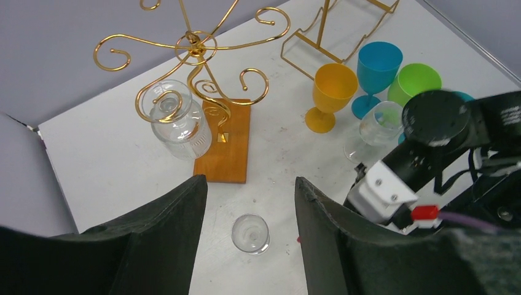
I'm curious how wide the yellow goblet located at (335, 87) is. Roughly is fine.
roughly 7 centimeters
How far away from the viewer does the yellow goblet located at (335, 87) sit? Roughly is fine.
roughly 56 centimeters
